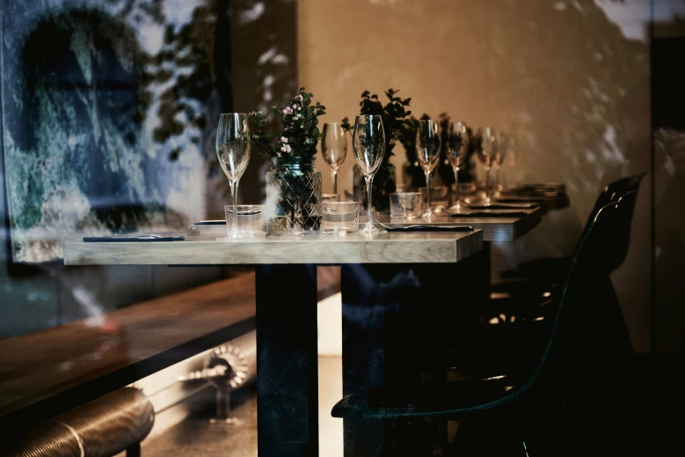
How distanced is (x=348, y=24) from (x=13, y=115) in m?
2.96

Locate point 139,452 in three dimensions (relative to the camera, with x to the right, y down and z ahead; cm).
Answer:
(-67, 73, 265)

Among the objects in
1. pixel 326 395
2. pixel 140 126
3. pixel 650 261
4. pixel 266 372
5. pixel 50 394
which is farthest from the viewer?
pixel 650 261

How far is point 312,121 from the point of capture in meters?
1.73

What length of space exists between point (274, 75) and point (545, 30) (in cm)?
168

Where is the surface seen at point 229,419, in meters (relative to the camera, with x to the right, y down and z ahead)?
(-0.45, 0.75, 3.20)

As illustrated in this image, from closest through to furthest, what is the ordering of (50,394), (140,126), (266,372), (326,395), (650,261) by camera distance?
(266,372) < (50,394) < (326,395) < (140,126) < (650,261)

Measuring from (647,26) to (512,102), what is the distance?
0.89 m

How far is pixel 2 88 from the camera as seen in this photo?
2666 millimetres

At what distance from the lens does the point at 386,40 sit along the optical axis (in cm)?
520

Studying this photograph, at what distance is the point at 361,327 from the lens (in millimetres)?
2194

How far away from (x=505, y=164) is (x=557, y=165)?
0.40 metres

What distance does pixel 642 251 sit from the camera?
4.85 m

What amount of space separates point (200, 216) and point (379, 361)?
2003 millimetres

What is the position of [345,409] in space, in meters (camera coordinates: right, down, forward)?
(0.00, 0.27, 1.20)

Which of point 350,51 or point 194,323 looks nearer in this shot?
point 194,323

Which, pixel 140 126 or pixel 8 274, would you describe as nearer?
pixel 8 274

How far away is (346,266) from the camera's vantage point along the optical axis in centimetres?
220

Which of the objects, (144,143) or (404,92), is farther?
(404,92)

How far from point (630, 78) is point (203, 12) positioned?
253 centimetres

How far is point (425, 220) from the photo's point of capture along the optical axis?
2109 mm

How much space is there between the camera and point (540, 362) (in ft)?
4.09

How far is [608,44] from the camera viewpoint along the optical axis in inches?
191
